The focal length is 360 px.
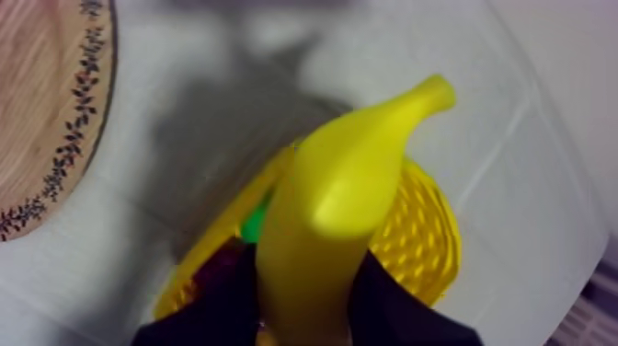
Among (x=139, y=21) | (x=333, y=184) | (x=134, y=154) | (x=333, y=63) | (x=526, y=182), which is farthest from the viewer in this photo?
(x=526, y=182)

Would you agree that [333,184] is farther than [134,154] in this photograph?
No

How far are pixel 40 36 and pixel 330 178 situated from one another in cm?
27.6

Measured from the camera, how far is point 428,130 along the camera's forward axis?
1.091 feet

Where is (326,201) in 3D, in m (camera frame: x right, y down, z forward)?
(0.002, 0.007, 0.092)

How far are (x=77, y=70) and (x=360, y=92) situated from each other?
0.24 metres

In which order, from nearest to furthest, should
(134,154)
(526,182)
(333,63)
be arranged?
(134,154)
(333,63)
(526,182)

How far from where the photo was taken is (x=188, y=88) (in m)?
0.26

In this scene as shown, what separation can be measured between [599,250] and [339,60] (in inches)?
24.55

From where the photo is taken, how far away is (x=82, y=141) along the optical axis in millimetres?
233

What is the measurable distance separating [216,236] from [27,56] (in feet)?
0.73

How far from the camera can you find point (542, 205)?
419 millimetres

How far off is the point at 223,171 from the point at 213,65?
0.09 metres

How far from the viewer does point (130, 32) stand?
235 millimetres

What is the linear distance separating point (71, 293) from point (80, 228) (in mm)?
74

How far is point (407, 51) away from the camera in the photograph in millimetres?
305

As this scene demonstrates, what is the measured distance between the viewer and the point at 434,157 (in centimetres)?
34.3

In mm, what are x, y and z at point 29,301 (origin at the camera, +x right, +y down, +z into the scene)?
(-294, 129, 259)

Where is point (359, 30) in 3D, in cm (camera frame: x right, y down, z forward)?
(3.5, -12.3, 28.7)

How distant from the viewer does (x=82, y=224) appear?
0.856ft

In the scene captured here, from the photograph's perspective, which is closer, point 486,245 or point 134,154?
point 134,154

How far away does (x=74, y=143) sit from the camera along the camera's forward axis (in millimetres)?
232

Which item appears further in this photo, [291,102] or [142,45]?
[291,102]
